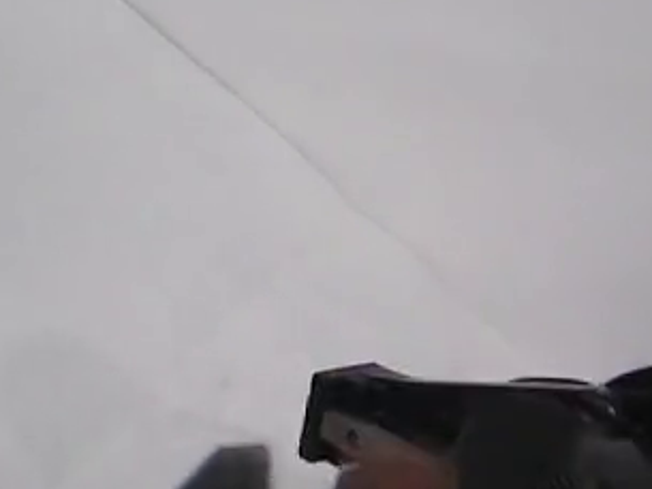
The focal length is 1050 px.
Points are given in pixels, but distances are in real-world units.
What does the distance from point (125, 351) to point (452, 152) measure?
274mm

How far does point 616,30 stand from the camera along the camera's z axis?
0.62m

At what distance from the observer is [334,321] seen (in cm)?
63.7

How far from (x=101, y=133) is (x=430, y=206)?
8.74 inches

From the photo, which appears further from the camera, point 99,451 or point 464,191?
point 464,191

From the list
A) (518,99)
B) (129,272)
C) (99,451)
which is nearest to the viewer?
(99,451)

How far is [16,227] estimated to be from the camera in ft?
1.76

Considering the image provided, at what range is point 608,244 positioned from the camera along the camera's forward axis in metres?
0.67

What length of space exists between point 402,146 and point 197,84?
15.0cm

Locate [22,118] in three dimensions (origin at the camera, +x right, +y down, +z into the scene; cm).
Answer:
(-16.6, -7.0, 59.9)

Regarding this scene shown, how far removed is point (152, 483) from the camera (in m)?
0.47

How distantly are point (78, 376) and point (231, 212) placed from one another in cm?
19.0

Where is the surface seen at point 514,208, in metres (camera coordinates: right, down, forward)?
(0.125, -0.024, 0.692)

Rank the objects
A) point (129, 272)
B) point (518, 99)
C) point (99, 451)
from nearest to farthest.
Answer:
point (99, 451)
point (129, 272)
point (518, 99)

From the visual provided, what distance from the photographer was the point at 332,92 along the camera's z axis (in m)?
0.71

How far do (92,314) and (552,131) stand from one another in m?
0.31

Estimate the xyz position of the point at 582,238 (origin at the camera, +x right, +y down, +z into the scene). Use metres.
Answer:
(0.168, -0.004, 0.681)

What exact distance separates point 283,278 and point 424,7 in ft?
0.64

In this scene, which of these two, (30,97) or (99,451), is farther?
(30,97)

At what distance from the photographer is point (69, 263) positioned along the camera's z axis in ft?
1.77

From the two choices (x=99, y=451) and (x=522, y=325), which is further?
(x=522, y=325)

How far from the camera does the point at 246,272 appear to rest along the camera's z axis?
62.2cm

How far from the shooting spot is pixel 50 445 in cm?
45.8
